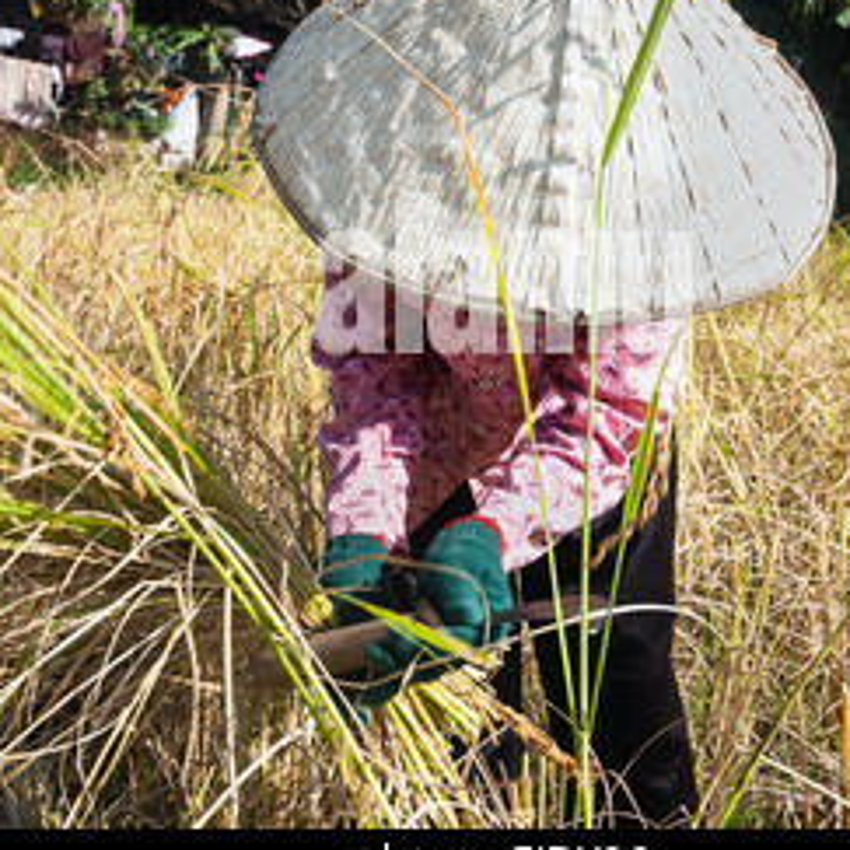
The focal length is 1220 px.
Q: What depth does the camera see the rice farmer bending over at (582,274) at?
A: The camera is 36.7 inches from the rice farmer bending over at (582,274).
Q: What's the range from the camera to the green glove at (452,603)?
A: I'd estimate 37.1 inches.
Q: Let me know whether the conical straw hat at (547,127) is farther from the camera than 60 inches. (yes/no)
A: No.
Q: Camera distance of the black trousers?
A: It's 48.2 inches away.
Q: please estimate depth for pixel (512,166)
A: Maybe 37.5 inches.
